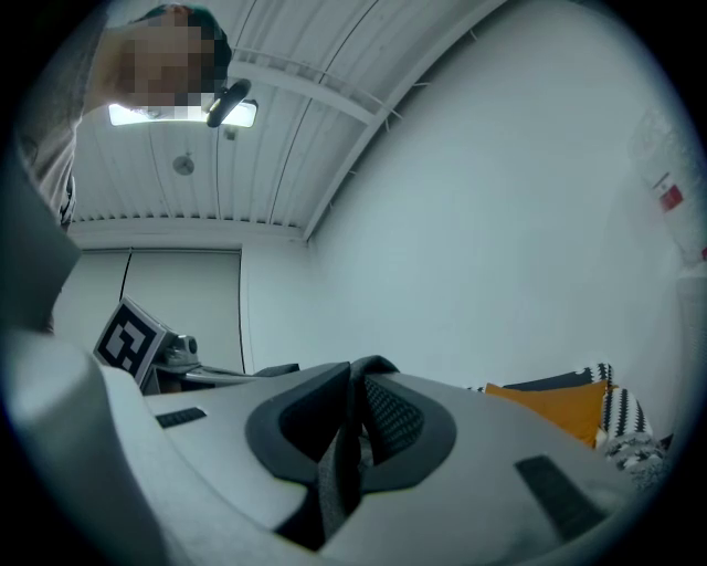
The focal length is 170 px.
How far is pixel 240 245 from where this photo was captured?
2110 millimetres

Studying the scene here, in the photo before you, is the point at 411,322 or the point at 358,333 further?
the point at 358,333

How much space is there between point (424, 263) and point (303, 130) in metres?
1.657

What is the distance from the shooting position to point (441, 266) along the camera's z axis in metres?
0.957

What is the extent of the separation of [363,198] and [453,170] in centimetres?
92.0

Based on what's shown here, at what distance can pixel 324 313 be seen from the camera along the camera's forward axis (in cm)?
224.6

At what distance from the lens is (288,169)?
1.625 m

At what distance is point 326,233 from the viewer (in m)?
2.241

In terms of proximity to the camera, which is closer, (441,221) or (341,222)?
(441,221)

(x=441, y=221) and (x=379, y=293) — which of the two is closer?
(x=441, y=221)

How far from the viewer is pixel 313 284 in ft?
7.873

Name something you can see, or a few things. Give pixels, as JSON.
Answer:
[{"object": "darker strap", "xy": [330, 481]}]

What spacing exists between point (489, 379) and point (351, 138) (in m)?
2.290

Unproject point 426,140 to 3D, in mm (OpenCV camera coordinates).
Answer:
(542, -1049, 972)

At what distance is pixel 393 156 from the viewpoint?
4.094ft

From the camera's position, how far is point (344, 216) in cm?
189.0

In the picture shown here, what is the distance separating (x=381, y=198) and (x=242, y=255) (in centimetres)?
194.0

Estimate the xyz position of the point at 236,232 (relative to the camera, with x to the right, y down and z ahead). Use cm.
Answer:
(-170.7, -70.4, 208.4)
